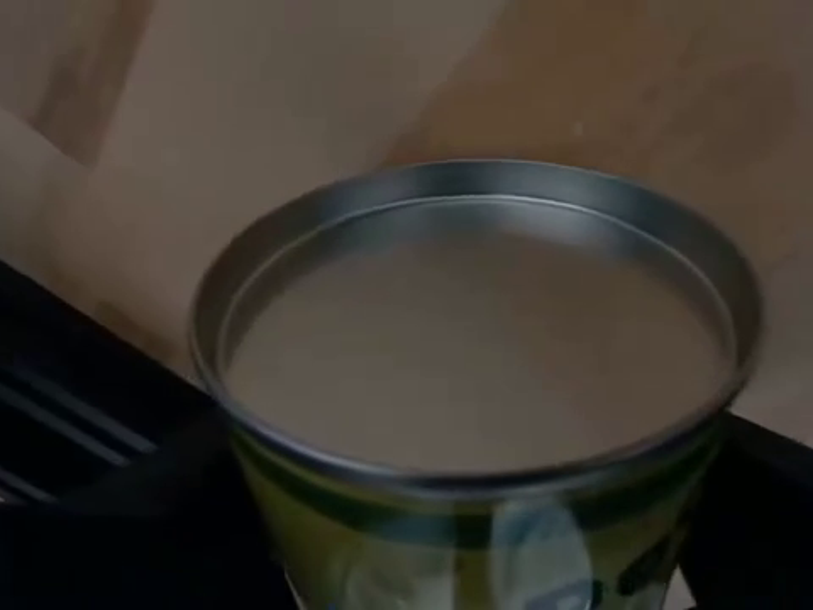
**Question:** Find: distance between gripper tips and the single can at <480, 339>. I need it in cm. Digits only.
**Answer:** 3.4

